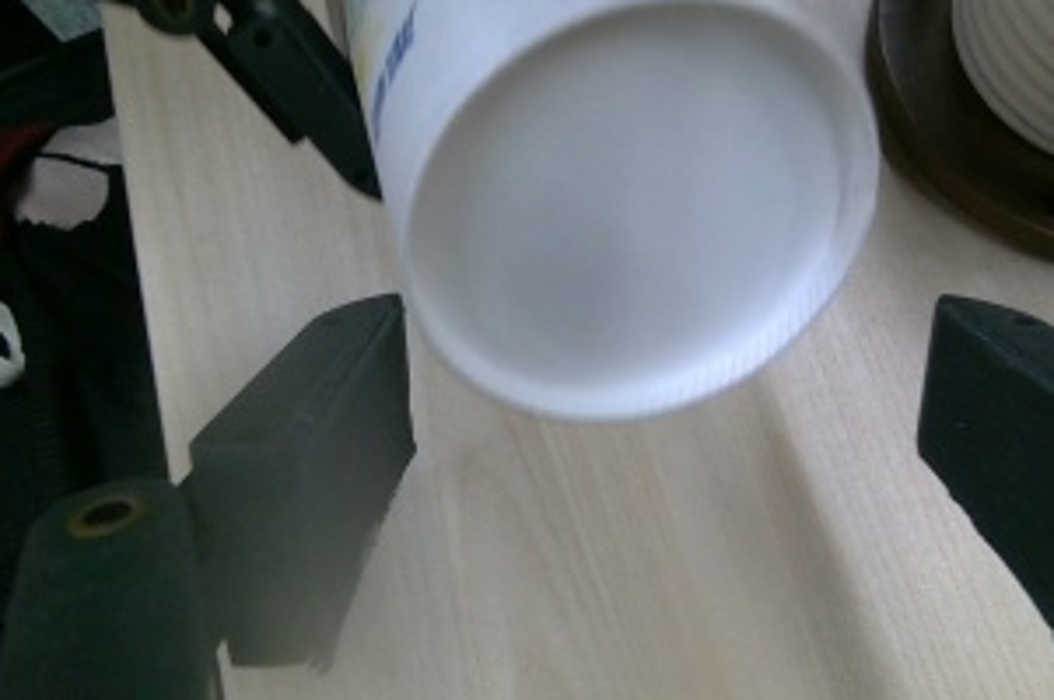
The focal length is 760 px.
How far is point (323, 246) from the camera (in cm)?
18.3
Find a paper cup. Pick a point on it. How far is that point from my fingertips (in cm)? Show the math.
Where the fingertips would meet: pixel (657, 337), depth ≈ 11.2 cm
Paper cup: pixel (621, 127), depth ≈ 7.8 cm
Ahead = object depth - fingertip depth = 7.8 - 11.2 = -3.4 cm
Right of the fingertips ≈ -0.6 cm
Down from the fingertips ≈ -2.3 cm
Distance = √(ahead² + right² + down²) = √((-3.4)² + (-0.6)² + (-2.3)²) = 4.1 cm
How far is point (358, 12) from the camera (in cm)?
10.5
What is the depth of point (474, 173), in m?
0.077
